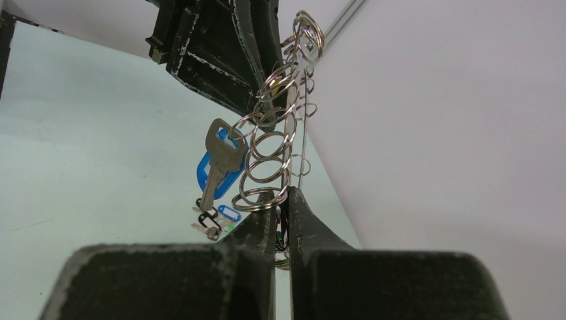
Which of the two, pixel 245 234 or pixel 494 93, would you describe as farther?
pixel 494 93

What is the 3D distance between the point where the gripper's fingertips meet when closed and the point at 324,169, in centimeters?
70.9

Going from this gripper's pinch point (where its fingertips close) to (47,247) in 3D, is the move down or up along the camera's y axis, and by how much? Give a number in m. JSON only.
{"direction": "down", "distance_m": 0.093}

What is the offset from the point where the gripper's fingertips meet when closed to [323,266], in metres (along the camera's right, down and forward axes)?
(0.005, -0.004, -0.114)

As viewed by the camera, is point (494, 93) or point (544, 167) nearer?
point (544, 167)

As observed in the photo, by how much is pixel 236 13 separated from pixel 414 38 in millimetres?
648

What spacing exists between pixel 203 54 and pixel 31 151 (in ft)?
1.29

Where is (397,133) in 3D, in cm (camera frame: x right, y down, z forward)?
(27.4, -6.9, 70.1)

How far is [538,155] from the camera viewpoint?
49.8 cm

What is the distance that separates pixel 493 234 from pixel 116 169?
693mm

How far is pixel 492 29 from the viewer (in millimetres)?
564

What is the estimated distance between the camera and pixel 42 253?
0.36 metres

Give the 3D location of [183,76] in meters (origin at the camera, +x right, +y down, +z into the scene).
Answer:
(-0.073, -0.061, 0.206)

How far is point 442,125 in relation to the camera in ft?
2.04

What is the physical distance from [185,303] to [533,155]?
25.74 inches

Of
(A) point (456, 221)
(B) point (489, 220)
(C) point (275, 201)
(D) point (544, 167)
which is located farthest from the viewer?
(A) point (456, 221)

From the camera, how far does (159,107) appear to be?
2.025 feet

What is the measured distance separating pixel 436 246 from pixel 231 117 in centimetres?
56.5

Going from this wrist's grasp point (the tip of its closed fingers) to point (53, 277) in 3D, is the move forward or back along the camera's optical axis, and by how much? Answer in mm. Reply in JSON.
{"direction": "forward", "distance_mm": 201}

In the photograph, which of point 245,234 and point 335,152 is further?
point 335,152

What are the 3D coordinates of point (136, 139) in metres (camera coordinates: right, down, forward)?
(-0.279, -0.040, 0.536)

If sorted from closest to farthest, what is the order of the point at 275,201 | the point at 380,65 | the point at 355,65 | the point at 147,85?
the point at 275,201 → the point at 147,85 → the point at 380,65 → the point at 355,65

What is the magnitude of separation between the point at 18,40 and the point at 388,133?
0.78 meters

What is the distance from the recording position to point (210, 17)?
184 mm

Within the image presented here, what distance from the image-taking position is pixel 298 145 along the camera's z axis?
0.85m

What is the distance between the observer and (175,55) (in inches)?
7.66

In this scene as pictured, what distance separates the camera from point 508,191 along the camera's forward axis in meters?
0.53
